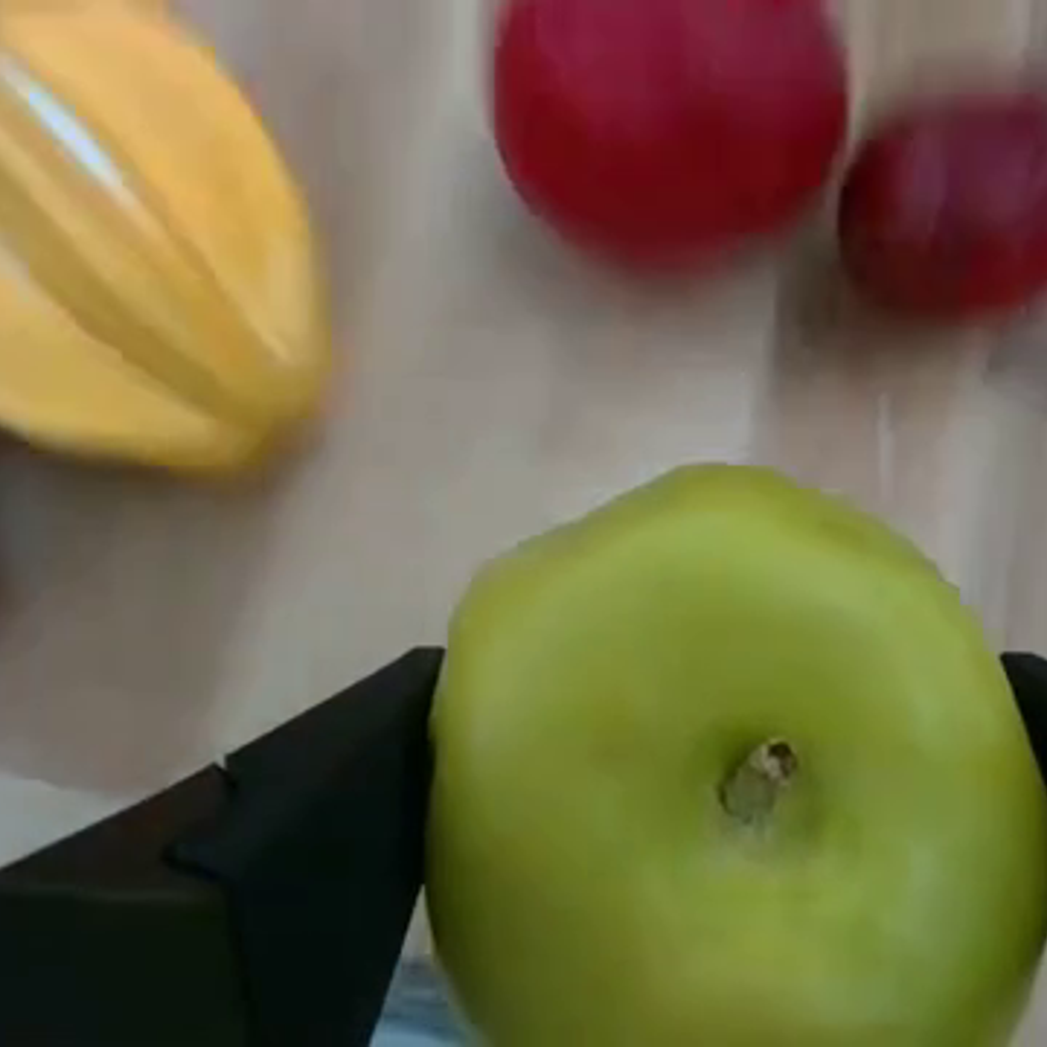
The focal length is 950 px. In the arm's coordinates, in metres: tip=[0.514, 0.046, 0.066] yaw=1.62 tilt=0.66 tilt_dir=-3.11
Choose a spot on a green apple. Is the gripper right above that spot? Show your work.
Green apple: at (740, 772)
Going straight down, the gripper lands at: (728, 687)
Offset right in the image ≈ -0.001 m
Offset up in the image ≈ -0.010 m
Image right, in the arm's axes = (cos(yaw), sin(yaw)) = (cos(1.62), sin(1.62)) = (-0.049, 0.999)
Image up, in the arm's axes = (-sin(yaw), cos(yaw)) = (-0.999, -0.049)
Move = offset right × image right + offset up × image up = -0.001 × (-0.049, 0.999) + (-0.010) × (-0.999, -0.049) = (0.010, -0.001) m
Target = tip + move = (0.514, 0.046) + (0.010, -0.001) = (0.524, 0.045) m
Length of the move = √(0.010² + (-0.001)²) = 0.010 m
Lined up (within 0.02 m)? 0.010 < 0.02, so yes
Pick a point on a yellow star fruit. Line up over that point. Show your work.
Yellow star fruit: at (71, 248)
Going straight down, the gripper lands at: (728, 687)
Offset right in the image ≈ -0.103 m
Offset up in the image ≈ 0.075 m
Image right, in the arm's axes = (cos(yaw), sin(yaw)) = (cos(1.62), sin(1.62)) = (-0.049, 0.999)
Image up, in the arm's axes = (-sin(yaw), cos(yaw)) = (-0.999, -0.049)
Move = offset right × image right + offset up × image up = -0.103 × (-0.049, 0.999) + 0.075 × (-0.999, -0.049) = (-0.070, -0.107) m
Target = tip + move = (0.514, 0.046) + (-0.070, -0.107) = (0.444, -0.061) m
Length of the move = √((-0.070)² + (-0.107)²) = 0.128 m
Lined up before moving (within 0.02 m)? 0.128 ≥ 0.02, so no
